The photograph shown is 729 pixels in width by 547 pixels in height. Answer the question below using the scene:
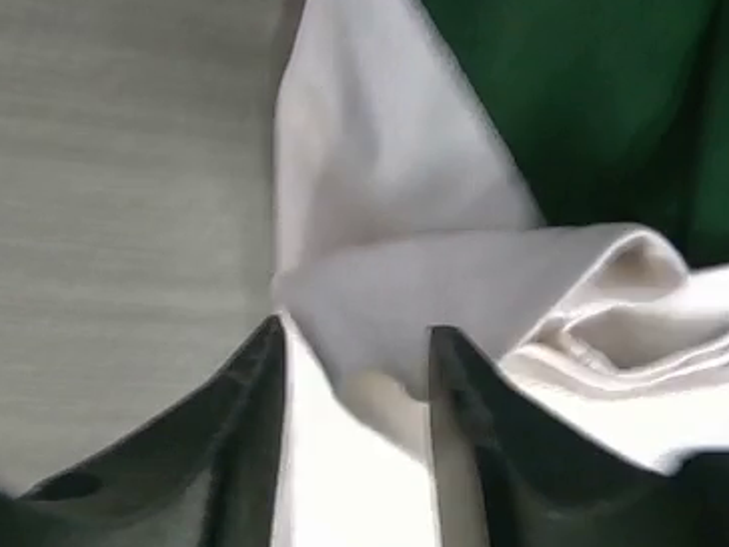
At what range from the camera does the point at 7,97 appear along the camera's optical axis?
17.6 cm

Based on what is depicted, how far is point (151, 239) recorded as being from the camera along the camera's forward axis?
199mm

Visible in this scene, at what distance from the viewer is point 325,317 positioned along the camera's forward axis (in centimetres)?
15.7

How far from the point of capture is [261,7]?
0.172 m

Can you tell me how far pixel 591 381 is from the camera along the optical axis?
0.165 m

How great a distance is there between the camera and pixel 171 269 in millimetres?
205

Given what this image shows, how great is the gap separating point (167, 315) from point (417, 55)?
104 millimetres

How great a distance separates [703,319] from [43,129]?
156mm

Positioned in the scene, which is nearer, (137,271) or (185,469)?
(185,469)

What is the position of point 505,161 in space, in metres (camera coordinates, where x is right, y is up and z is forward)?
(0.029, 0.023, 0.162)

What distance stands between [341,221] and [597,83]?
6.0 centimetres

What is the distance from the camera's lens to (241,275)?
20.9 centimetres

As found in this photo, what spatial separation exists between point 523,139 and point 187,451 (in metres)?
0.105

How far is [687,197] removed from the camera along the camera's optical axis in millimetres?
168

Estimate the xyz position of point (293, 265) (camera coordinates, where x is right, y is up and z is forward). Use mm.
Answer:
(-16, 2, 176)

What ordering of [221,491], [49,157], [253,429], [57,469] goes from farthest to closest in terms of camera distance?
[57,469], [49,157], [253,429], [221,491]

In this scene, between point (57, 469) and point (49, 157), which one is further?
point (57, 469)

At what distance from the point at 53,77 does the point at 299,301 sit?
0.076 m

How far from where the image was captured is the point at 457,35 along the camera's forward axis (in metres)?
0.147

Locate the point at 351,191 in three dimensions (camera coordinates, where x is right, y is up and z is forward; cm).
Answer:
(-0.3, 1.7, 16.4)

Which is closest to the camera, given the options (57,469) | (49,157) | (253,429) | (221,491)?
(221,491)

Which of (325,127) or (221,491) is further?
(325,127)
